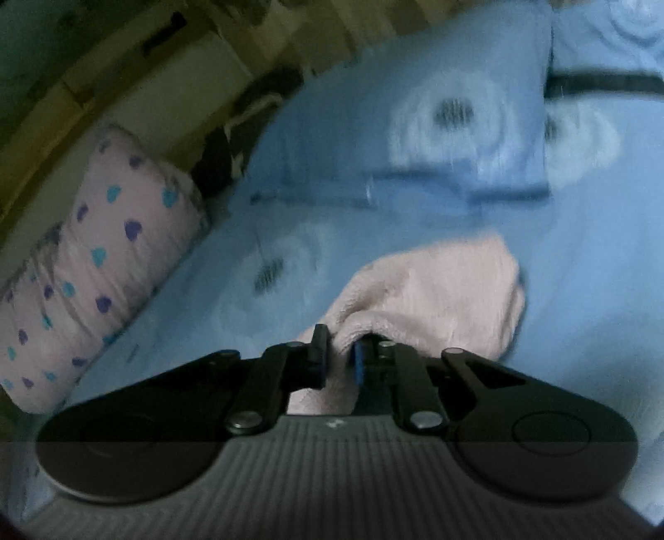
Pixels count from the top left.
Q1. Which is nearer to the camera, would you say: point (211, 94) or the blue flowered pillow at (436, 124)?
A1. the blue flowered pillow at (436, 124)

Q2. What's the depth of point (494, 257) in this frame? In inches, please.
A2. around 5.5 in

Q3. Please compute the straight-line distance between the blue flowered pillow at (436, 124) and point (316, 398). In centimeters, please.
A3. around 22.5 cm

